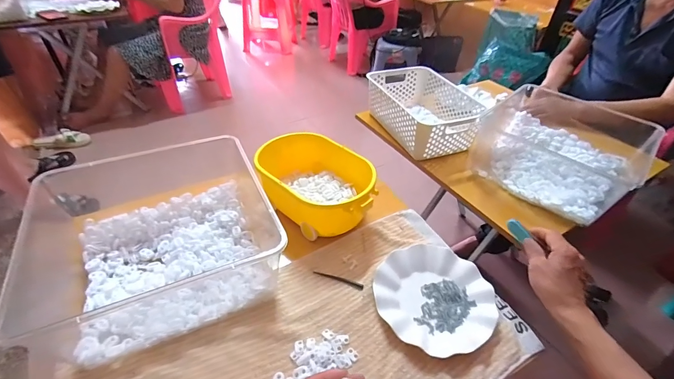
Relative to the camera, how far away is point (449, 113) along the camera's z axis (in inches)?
41.32

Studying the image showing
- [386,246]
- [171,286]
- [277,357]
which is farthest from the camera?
[386,246]

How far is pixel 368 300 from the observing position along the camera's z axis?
0.517 meters

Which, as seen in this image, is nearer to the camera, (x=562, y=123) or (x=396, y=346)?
(x=396, y=346)

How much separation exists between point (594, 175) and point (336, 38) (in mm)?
2324

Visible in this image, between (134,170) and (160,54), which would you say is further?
(160,54)

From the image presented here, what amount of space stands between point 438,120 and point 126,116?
1.928m

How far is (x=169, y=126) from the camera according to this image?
2.028 meters

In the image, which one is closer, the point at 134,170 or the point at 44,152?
the point at 134,170

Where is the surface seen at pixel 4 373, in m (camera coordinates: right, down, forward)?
(-0.886, 0.493, 0.891)

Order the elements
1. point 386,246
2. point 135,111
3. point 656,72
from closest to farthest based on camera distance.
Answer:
point 386,246 < point 656,72 < point 135,111

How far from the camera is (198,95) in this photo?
2.504 m

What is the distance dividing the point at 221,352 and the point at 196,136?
1.884 meters

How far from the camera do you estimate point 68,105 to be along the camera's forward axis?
73.95 inches

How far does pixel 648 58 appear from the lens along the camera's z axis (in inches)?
39.81

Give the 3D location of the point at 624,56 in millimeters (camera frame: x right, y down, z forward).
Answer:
(911, -419, 1054)

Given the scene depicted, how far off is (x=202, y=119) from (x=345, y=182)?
5.695 feet

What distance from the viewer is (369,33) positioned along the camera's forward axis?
239.9 centimetres

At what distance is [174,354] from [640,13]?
1.456 metres

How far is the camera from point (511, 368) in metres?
0.451

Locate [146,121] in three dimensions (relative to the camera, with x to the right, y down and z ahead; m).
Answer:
(-1.189, -0.424, 2.115)

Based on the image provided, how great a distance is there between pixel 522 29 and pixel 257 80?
5.611ft

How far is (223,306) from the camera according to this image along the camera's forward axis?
1.572 ft
